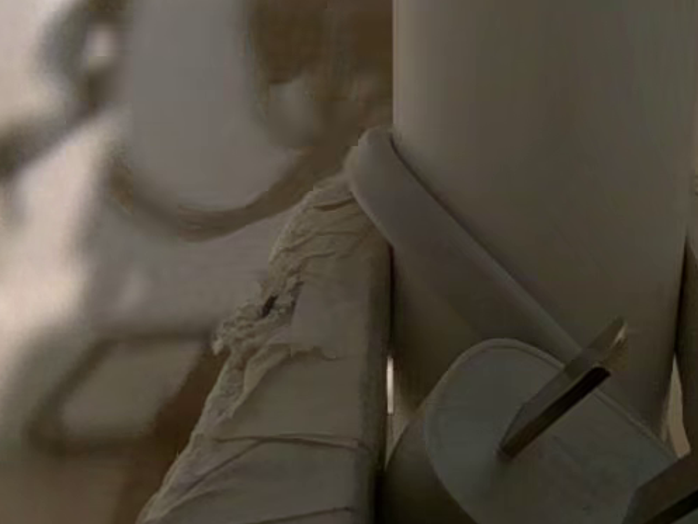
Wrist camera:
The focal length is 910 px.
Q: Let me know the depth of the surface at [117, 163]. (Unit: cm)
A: about 22.3 cm
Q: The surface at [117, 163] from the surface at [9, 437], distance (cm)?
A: about 9.6 cm
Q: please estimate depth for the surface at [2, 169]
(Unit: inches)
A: about 8.6 in
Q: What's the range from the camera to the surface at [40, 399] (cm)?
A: about 26.3 cm
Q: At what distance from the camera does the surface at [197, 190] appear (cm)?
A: about 23.1 cm
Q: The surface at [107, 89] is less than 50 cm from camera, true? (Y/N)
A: Y
